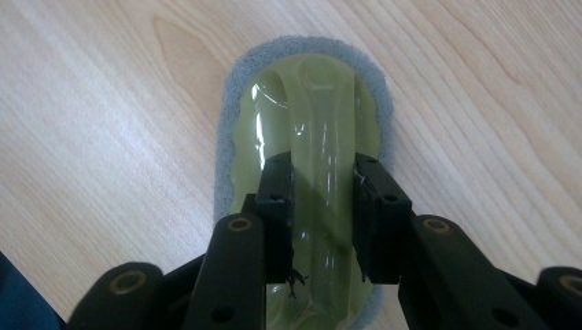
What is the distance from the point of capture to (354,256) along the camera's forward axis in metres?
0.096

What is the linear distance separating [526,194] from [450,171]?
0.046 meters

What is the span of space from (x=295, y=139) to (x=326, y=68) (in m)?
0.029

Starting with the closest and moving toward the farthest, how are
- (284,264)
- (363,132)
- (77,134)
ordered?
(284,264)
(363,132)
(77,134)

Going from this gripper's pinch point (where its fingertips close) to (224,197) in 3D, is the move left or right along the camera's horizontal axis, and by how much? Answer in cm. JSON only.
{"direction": "left", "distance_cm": 4.1}

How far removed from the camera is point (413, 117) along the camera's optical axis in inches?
6.23

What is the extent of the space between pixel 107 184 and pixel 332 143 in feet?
0.374

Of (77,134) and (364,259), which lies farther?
(77,134)

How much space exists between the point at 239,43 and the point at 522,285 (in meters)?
0.144

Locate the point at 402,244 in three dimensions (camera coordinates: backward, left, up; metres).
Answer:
(-0.077, -0.029, -0.020)

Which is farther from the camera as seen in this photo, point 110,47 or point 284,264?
point 110,47

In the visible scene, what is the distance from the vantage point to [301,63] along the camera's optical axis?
3.98 inches

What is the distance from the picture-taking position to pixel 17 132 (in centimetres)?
14.0

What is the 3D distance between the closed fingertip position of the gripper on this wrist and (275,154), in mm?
19

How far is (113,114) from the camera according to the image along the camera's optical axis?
144 millimetres

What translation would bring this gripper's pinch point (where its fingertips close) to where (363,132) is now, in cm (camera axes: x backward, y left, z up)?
(-0.9, -2.1, 1.9)

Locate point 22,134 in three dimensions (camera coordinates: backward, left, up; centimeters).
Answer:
(-14.0, 12.7, 1.4)

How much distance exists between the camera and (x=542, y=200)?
16.4cm

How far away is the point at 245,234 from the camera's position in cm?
6.8

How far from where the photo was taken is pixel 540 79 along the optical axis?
165 mm

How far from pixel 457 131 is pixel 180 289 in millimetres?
156

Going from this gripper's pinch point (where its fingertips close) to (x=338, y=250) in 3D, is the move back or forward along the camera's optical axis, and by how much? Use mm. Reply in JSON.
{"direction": "back", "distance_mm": 20}

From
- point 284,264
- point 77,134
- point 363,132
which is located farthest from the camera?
point 77,134

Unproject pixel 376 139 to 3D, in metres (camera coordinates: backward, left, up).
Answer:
(-0.133, -0.038, 0.011)

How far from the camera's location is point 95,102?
143 mm

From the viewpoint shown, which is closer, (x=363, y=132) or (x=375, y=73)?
(x=363, y=132)

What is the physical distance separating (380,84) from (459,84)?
0.044 meters
